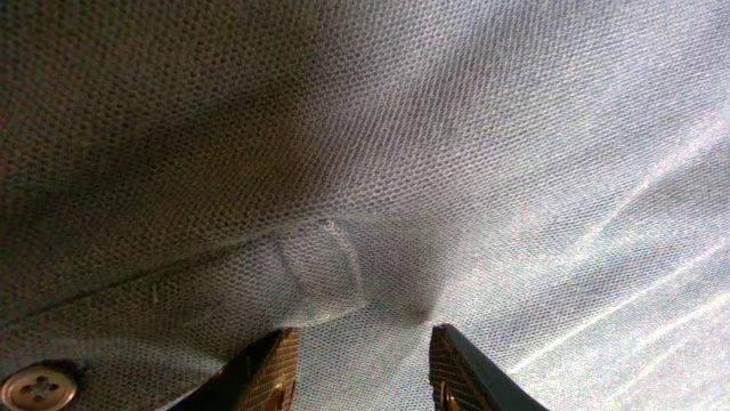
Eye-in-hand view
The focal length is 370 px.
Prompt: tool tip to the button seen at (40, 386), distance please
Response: roughly 2.8 inches

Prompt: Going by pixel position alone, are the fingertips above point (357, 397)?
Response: yes

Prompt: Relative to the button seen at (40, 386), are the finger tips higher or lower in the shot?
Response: higher

